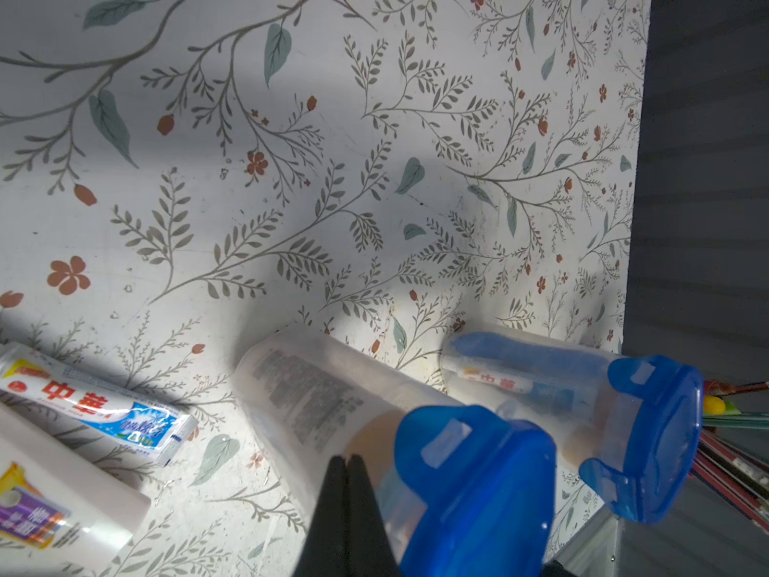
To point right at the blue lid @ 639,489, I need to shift 15.4 cm right and 7.4 cm down.
